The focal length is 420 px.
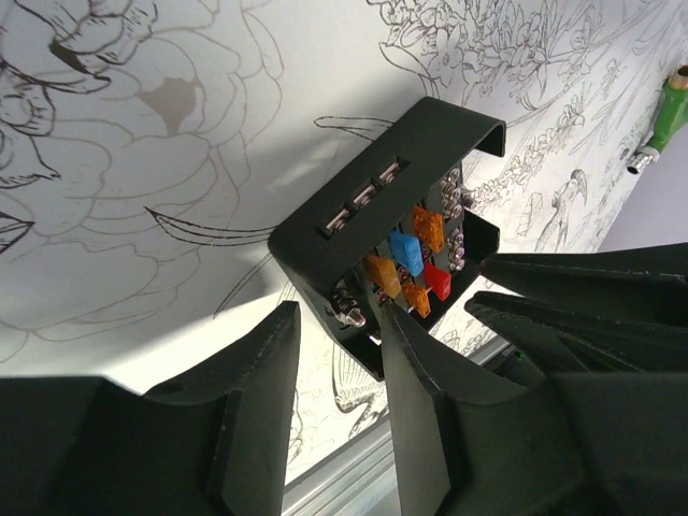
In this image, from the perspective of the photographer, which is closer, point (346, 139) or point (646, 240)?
point (346, 139)

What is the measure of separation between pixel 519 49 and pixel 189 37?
0.159 meters

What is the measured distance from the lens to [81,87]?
0.275 feet

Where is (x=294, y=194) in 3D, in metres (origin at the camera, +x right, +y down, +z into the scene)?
(-0.017, -0.022, 0.140)

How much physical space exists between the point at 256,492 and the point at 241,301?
76mm

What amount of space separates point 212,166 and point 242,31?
0.034 meters

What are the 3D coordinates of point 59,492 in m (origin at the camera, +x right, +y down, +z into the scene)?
(-0.021, 0.017, 0.031)

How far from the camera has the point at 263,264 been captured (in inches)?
5.78

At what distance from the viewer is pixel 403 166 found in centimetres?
14.3

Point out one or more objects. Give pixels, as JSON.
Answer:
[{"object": "fuse box", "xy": [392, 231]}]

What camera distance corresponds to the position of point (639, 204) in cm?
59.9

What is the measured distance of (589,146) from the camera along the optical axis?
0.343 meters

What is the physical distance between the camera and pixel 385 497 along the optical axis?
1.434 ft

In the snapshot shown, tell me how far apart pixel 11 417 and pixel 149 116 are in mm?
80

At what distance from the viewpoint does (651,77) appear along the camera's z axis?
370mm

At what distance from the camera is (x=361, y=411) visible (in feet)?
0.929

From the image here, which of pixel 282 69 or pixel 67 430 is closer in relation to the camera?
pixel 67 430

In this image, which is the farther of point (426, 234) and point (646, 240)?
point (646, 240)
